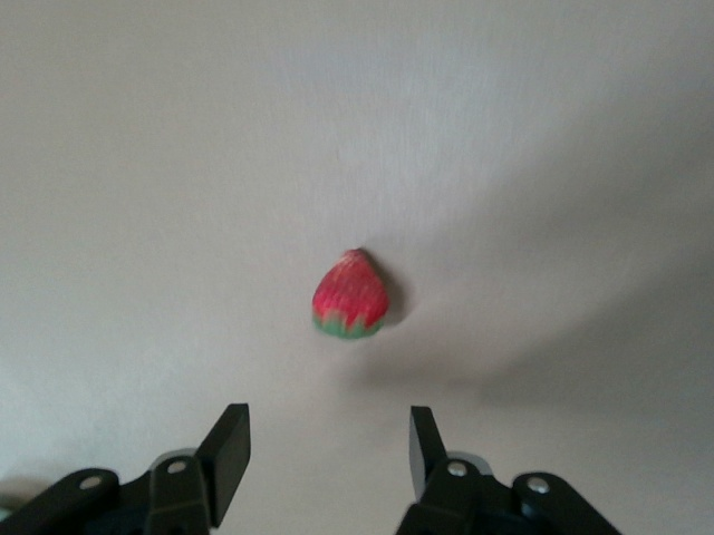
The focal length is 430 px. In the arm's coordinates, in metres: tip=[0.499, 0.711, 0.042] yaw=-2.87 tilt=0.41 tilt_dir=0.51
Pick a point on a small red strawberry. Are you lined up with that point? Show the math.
Small red strawberry: pixel (350, 301)
Where the gripper would land: (368, 381)
Gap right in the image ~ -0.001 m
Gap up in the image ~ 0.043 m
Image right, in the arm's axes = (cos(yaw), sin(yaw)) = (cos(-2.87), sin(-2.87)) = (-0.963, -0.268)
Image up, in the arm's axes = (-sin(yaw), cos(yaw)) = (0.268, -0.963)
Move = gap right * image right + gap up * image up = -0.001 * (-0.963, -0.268) + 0.043 * (0.268, -0.963) = (0.012, -0.041) m
Goal = tip + move = (0.499, 0.711) + (0.012, -0.041) = (0.511, 0.670) m
Distance to move = sqrt(0.012**2 + (-0.041)**2) = 0.043 m
Lined up (within 0.02 m)? 0.043 >= 0.02, so no
